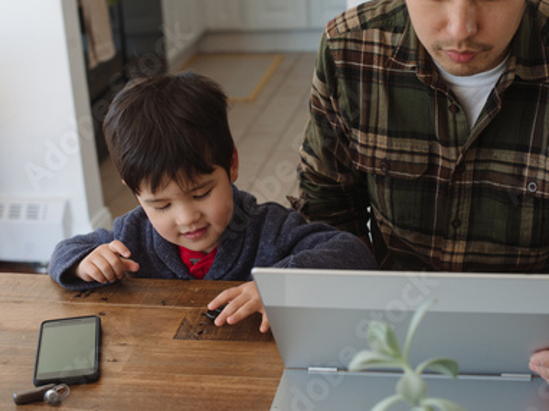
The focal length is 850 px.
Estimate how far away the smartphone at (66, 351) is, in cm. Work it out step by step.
Opposite edges: (67, 317), (67, 384)
Physical size parallel to the image plane ≈ 8.2 cm
Size in the image = 384 - 317 = 67 px
Distance from the camera = focal length · physical size / size in the image = 850 · 8.2 / 67 = 104.0 cm
